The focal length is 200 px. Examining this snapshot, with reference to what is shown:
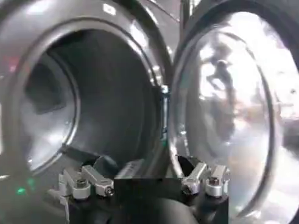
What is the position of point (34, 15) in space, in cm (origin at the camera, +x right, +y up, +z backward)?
(-18.0, 15.2, -30.3)

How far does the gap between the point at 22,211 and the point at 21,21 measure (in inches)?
11.84

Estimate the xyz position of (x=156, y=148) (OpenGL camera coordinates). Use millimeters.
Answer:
(20, -109, -596)

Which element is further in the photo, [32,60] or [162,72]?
[162,72]

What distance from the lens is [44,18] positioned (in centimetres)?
31.7

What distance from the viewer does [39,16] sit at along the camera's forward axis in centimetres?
30.8

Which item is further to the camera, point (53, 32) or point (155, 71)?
point (155, 71)

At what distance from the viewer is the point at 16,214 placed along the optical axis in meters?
0.301

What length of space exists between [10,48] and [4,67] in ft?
0.100

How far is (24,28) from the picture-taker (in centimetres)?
29.3

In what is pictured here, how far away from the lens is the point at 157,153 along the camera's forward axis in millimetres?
599

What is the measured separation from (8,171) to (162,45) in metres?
0.452

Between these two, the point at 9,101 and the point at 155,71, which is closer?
the point at 9,101

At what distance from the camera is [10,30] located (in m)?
0.278

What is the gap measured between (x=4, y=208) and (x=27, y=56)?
24.0 cm

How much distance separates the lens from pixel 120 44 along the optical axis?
0.497 m

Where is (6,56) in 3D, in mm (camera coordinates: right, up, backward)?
(-210, 82, -279)

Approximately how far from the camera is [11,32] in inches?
10.98

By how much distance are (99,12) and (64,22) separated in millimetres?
87

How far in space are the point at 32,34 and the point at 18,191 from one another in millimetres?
253

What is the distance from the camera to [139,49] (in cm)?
52.3
